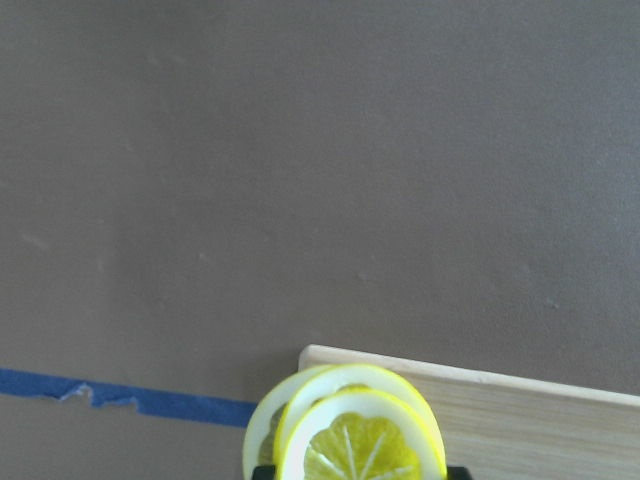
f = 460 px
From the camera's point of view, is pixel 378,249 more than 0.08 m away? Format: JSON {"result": true}
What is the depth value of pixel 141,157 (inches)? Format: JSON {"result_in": 7.8}
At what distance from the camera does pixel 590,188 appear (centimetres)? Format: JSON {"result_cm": 18.6}
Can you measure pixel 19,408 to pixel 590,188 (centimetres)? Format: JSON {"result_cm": 24.9}
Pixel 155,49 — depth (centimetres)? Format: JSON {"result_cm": 20.2}
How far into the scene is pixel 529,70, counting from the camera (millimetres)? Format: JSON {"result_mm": 192}
